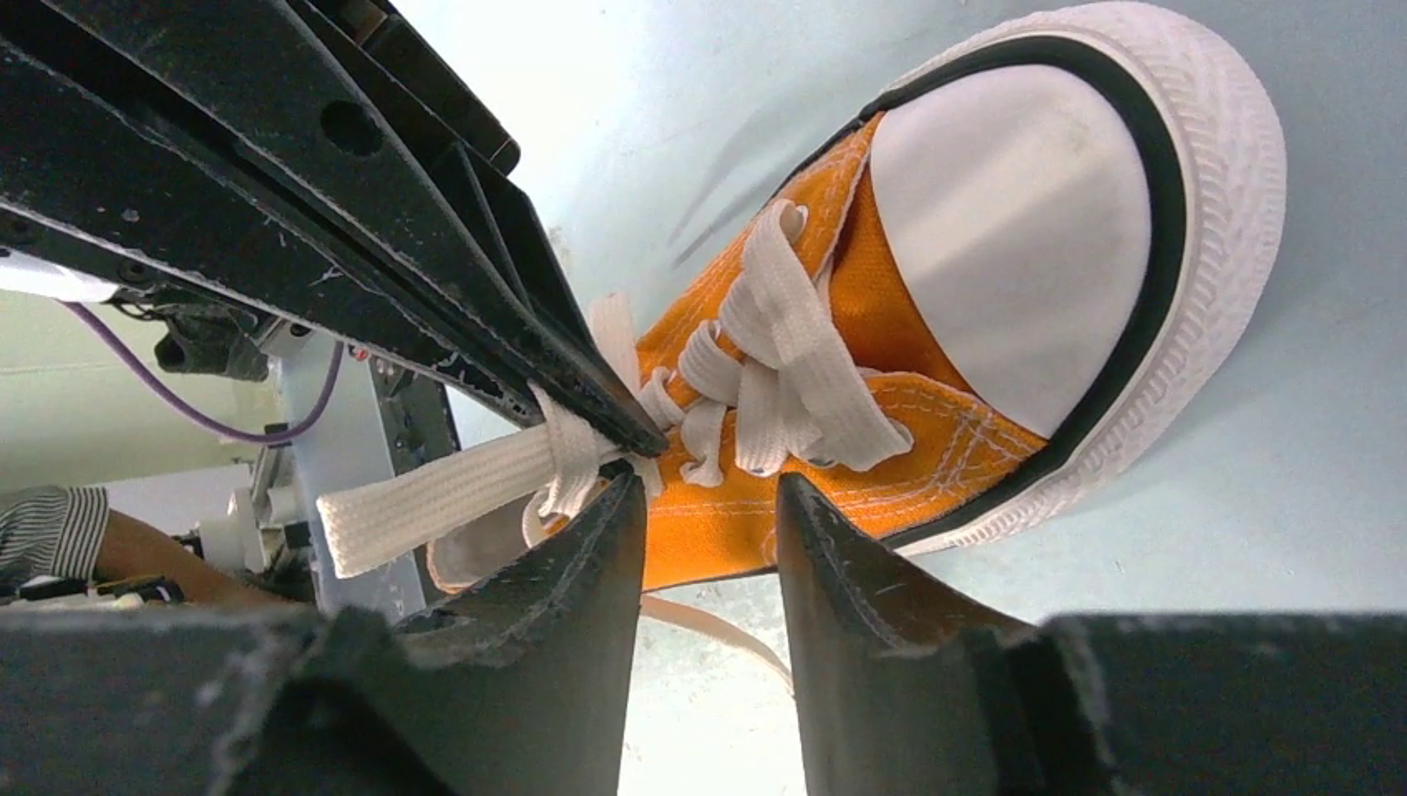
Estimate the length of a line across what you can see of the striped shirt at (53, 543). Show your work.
Physical size ≈ 9.8 cm
Endpoints: (53, 488), (53, 574)
Size in pixels = 574 − 488 = 86 px
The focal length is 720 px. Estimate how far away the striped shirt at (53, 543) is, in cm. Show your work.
Depth = focal length × physical size ÷ size in pixels = 720 × 9.8 ÷ 86 = 82.0 cm
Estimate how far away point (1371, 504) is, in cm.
11.3
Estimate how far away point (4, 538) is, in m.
0.75
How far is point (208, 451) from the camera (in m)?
1.92
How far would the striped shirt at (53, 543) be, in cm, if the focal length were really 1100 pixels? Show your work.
Depth = focal length × physical size ÷ size in pixels = 1100 × 9.8 ÷ 86 = 125.3 cm
